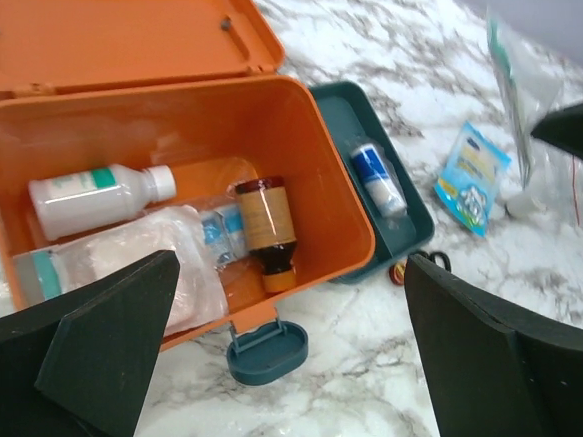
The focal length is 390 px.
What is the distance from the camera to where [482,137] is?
586 mm

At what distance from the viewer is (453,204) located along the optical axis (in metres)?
0.50

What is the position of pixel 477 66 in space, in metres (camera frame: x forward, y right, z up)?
(0.654, 0.319, 0.260)

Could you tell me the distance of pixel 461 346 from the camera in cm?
9.3

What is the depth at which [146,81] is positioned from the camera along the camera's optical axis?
10.09 inches

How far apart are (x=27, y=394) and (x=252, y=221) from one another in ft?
0.88

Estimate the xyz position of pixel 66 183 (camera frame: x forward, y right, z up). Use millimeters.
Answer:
(286, -163, 25)

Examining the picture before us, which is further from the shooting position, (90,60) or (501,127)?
(501,127)

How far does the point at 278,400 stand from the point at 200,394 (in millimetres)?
69

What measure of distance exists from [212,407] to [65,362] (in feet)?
0.89

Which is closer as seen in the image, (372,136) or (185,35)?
(185,35)

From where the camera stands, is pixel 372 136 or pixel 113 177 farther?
pixel 372 136

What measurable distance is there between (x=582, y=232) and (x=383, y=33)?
1.501ft

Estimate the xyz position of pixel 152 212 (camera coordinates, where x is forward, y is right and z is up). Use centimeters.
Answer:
(32.9, -11.6, 0.5)

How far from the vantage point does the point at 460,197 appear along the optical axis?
1.658 ft

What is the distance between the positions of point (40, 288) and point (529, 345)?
30.8 centimetres

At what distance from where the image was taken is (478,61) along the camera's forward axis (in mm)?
660

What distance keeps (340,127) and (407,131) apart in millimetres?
111

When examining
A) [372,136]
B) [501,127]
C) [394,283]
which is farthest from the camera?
[501,127]

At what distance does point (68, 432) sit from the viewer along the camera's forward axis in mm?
84

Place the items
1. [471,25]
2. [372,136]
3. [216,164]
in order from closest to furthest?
[216,164] < [372,136] < [471,25]

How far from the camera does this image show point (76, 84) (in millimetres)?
234

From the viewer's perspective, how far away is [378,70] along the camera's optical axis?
1.778 ft
